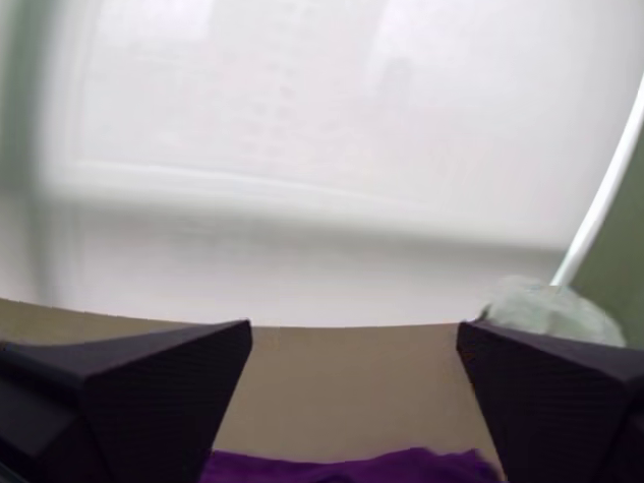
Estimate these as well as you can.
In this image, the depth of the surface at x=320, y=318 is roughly 69 centimeters.
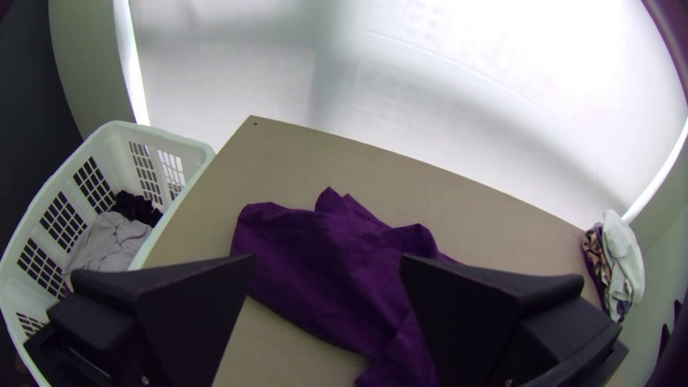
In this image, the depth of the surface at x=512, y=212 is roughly 42 centimeters.
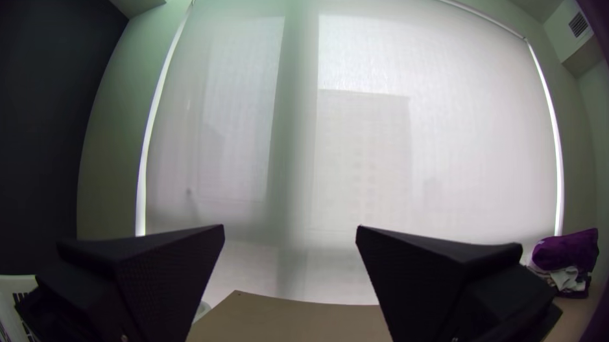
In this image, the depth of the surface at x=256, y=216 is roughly 63 centimeters.
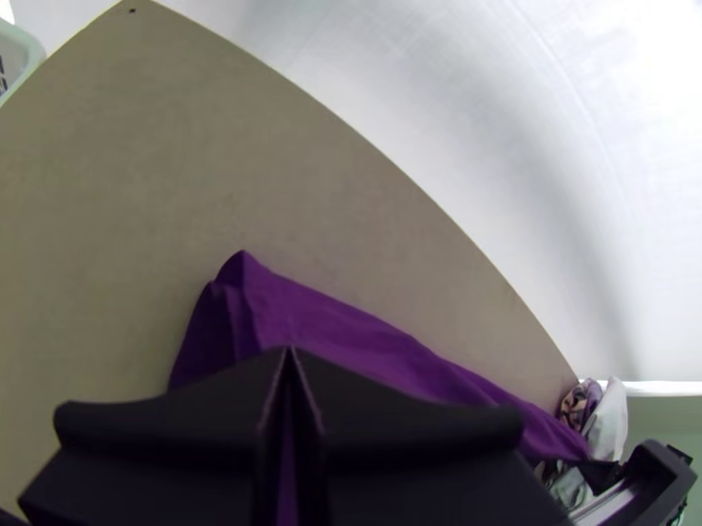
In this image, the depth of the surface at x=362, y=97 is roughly 37 centimeters.
